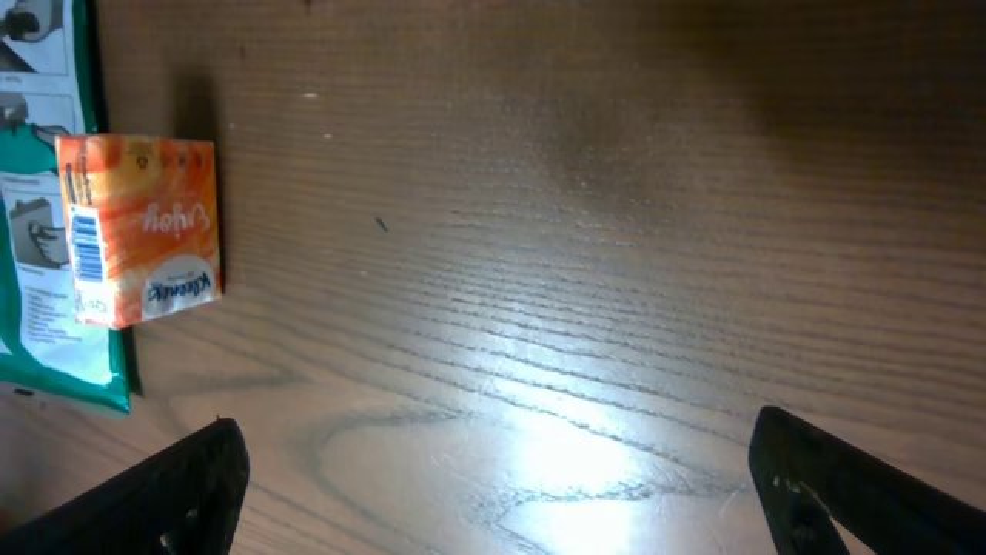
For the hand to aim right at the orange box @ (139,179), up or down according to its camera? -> The gripper should go up.
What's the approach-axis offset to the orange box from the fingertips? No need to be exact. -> 119 mm forward.
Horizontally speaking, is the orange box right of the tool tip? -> No
